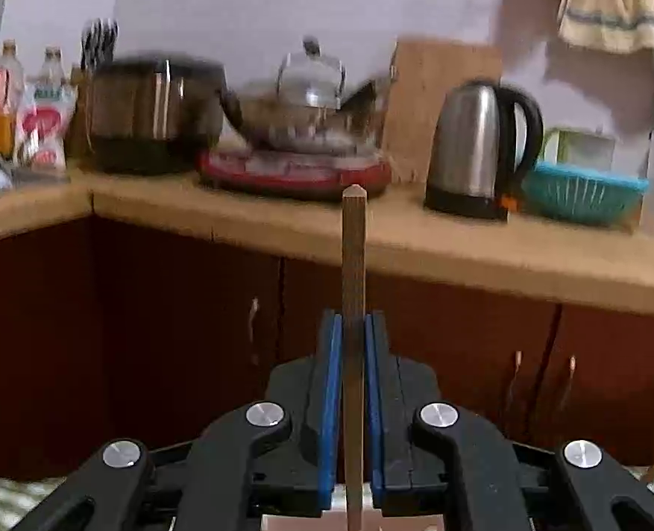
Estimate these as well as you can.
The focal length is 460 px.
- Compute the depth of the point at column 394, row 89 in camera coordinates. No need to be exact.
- 100 centimetres
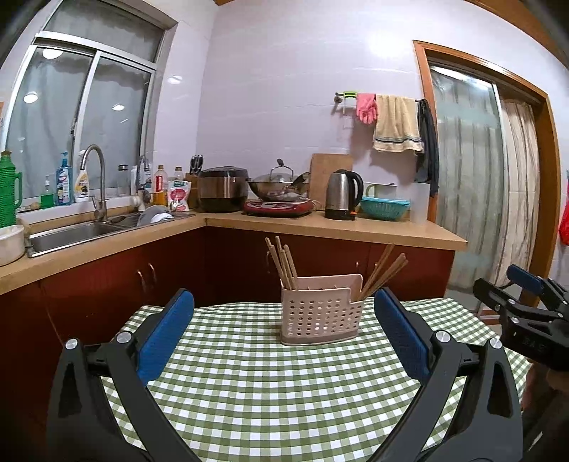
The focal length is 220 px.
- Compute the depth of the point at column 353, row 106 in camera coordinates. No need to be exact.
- 117 centimetres
